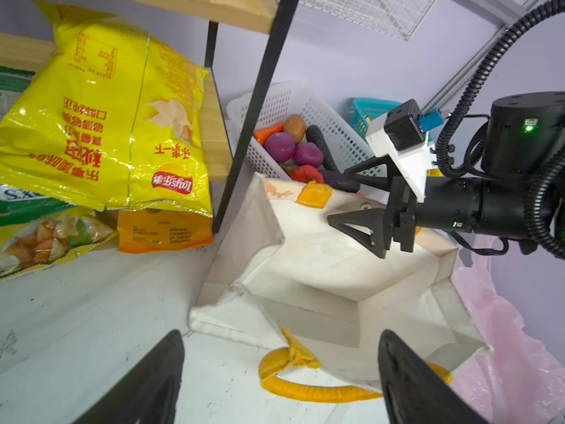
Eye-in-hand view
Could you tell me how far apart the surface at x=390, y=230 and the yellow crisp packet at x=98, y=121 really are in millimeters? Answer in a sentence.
distance from the surface at x=390, y=230 to the yellow crisp packet at x=98, y=121 is roughly 298 millimeters
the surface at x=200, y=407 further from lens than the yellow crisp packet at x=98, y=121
yes
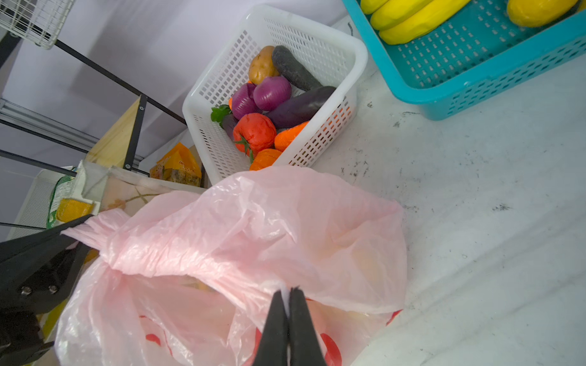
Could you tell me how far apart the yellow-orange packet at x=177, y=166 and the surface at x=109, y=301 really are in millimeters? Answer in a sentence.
distance from the yellow-orange packet at x=177, y=166 to the surface at x=109, y=301 is roughly 382 millimeters
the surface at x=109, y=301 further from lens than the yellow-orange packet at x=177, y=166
no
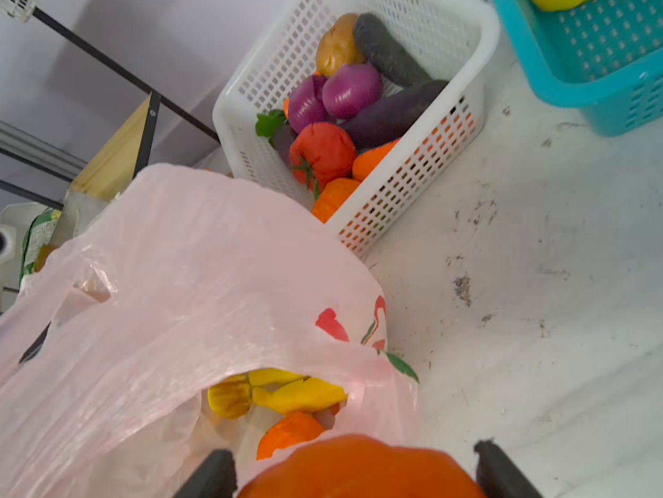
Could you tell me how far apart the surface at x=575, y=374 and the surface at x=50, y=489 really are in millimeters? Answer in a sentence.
distance from the surface at x=575, y=374 to the surface at x=50, y=489 is roughly 290 millimeters
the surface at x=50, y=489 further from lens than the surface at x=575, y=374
no
